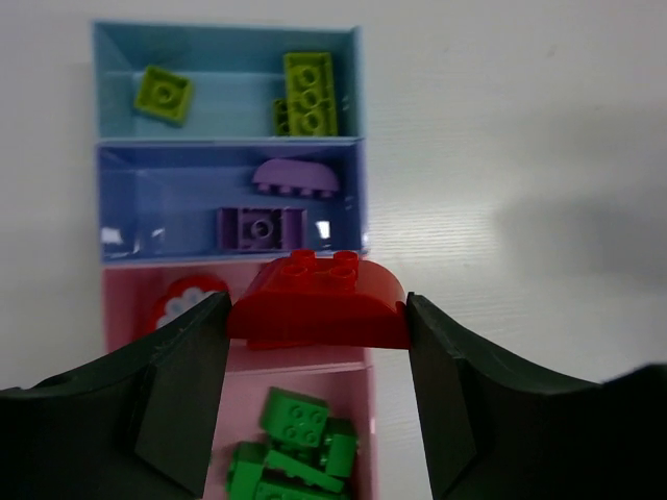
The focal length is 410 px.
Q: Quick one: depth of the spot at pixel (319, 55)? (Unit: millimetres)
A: around 288 millimetres
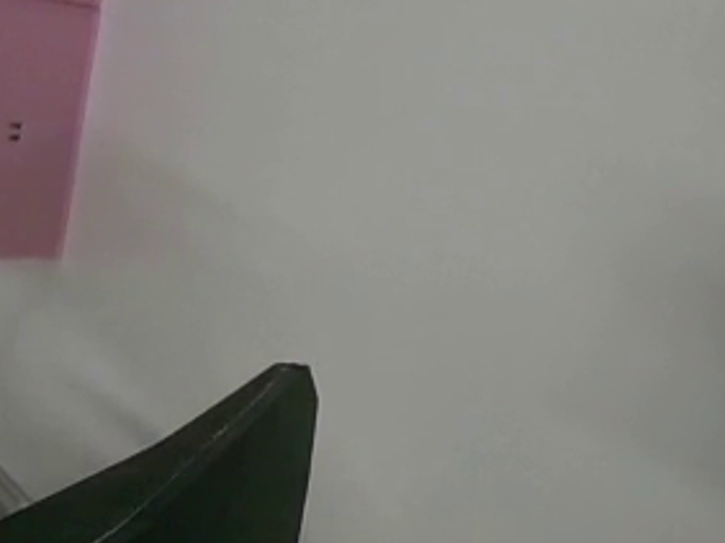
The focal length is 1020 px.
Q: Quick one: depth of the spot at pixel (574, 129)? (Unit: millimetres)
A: around 349 millimetres
